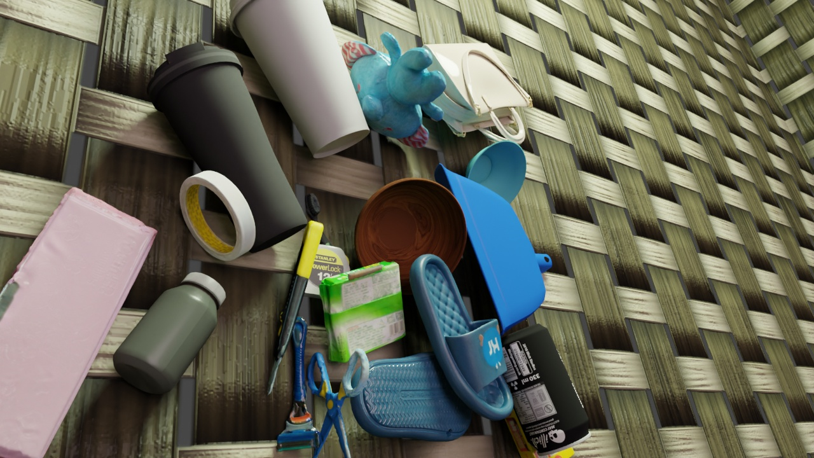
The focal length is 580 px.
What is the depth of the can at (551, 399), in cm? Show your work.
Opposite edges: (510, 333), (559, 453)
True size parallel to the image plane ≈ 16.3 cm
Size in the image = √((559 - 510)² + (453 - 333)²) = 130 px
Depth = focal length · true size / size in the image = 580 · 16.3 / 130 = 72.7 cm
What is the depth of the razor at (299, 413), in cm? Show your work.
Opposite edges: (298, 316), (306, 448)
True size parallel to the image plane ≈ 13.8 cm
Size in the image = √((306 - 298)² + (448 - 316)²) = 132 px
Depth = focal length · true size / size in the image = 580 · 13.8 / 132 = 60.6 cm
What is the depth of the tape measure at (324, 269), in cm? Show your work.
Opposite edges: (333, 245), (318, 296)
True size parallel to the image plane ≈ 6.2 cm
Size in the image = √((333 - 318)² + (296 - 245)²) = 53 px
Depth = focal length · true size / size in the image = 580 · 6.2 / 53 = 67.8 cm
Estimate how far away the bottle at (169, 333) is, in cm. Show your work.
Opposite edges: (214, 280), (131, 385)
True size parallel to the image plane ≈ 12.4 cm
Size in the image = √((214 - 131)² + (385 - 280)²) = 134 px
Depth = focal length · true size / size in the image = 580 · 12.4 / 134 = 53.7 cm
